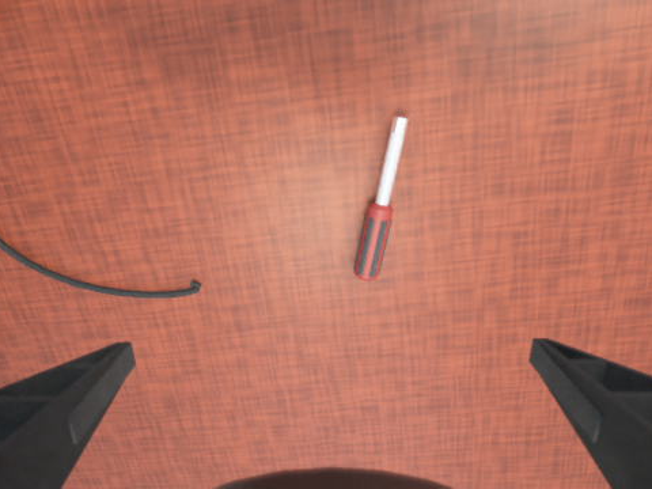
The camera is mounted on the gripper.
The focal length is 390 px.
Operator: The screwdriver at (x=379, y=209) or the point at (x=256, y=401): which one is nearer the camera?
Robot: The screwdriver at (x=379, y=209).
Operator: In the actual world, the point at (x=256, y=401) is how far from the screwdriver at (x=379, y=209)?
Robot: About 20.7cm.
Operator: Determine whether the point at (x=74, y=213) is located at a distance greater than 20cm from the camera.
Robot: Yes.
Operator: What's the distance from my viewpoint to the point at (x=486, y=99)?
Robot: About 26.1cm.
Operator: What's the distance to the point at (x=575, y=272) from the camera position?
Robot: About 30.1cm.
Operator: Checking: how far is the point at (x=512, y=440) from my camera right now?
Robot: About 35.5cm.
